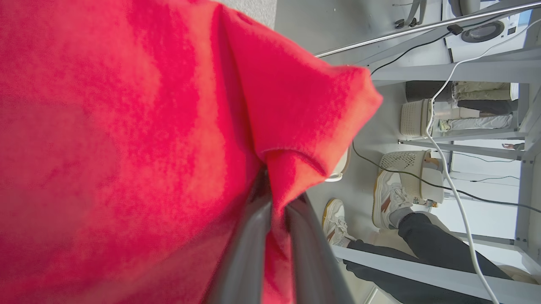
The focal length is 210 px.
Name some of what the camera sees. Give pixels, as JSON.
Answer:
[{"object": "red garment", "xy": [127, 126]}]

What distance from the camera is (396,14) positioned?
1475 millimetres
